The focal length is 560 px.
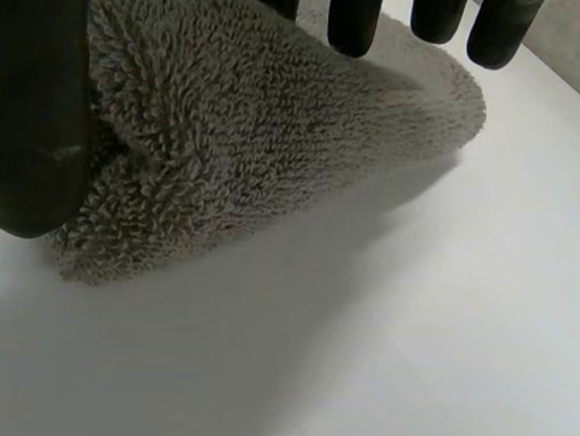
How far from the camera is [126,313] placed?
0.129 meters

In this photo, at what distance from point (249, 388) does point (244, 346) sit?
0.42 inches

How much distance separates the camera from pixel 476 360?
181 millimetres

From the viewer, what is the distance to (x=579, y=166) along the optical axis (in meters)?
0.396

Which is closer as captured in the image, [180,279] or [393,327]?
[180,279]

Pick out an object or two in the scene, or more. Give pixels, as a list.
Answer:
- towel (249, 121)

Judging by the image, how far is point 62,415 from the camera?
0.363ft

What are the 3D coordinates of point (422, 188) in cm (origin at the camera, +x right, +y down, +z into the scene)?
(5.5, -1.2, 23.2)

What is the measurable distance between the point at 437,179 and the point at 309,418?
0.464 ft

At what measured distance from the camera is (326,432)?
138mm

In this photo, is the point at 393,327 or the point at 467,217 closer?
the point at 393,327

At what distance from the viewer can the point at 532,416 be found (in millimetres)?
179

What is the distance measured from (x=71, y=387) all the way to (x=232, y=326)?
41mm

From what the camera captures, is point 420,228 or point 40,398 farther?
point 420,228

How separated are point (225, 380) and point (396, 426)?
1.92 inches

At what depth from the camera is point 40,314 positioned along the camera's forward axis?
11.9cm

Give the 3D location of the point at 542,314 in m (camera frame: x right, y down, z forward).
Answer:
(0.097, 0.037, 0.219)

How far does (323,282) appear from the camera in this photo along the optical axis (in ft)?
0.548
